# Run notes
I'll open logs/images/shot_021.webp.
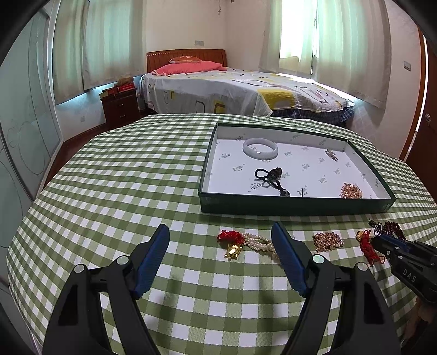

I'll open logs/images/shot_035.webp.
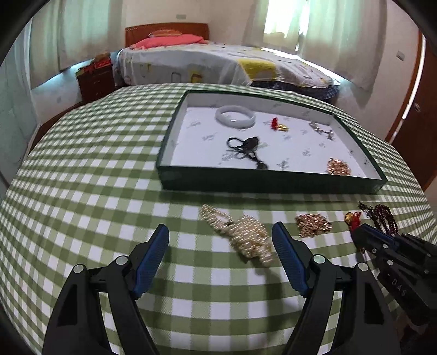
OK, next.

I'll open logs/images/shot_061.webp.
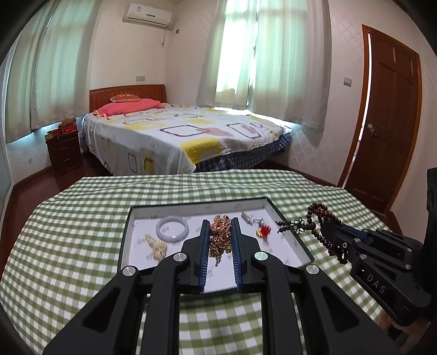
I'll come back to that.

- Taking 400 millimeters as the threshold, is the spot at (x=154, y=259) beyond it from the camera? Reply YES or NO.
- NO
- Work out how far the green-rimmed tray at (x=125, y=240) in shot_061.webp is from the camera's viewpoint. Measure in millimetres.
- Looks like 260 millimeters.
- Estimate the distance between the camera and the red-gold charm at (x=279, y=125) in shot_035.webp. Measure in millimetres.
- It's 274 millimeters away.
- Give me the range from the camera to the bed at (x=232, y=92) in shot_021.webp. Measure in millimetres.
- Its depth is about 643 millimeters.
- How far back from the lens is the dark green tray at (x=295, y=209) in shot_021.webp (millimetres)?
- That's 188 millimeters.
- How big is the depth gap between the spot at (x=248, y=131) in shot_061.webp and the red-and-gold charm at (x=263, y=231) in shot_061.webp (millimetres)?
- The spot at (x=248, y=131) in shot_061.webp is farther by 822 millimeters.
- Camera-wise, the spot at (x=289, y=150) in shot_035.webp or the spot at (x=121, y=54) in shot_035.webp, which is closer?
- I'd say the spot at (x=289, y=150) in shot_035.webp.
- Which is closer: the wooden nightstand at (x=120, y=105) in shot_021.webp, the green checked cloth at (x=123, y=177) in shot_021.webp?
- That's the green checked cloth.
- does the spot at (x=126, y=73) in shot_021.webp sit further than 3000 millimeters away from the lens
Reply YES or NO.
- NO
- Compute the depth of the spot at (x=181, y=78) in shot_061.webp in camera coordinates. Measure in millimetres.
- Roughly 2274 millimeters from the viewpoint.
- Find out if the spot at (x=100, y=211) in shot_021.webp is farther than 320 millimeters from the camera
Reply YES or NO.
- NO
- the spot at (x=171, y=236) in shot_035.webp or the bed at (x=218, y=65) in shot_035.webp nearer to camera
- the spot at (x=171, y=236) in shot_035.webp
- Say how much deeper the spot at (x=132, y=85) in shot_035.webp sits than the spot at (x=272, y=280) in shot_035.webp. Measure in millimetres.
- Depth difference is 1165 millimeters.
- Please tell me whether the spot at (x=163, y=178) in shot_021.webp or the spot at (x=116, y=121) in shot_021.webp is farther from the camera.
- Looks like the spot at (x=116, y=121) in shot_021.webp.
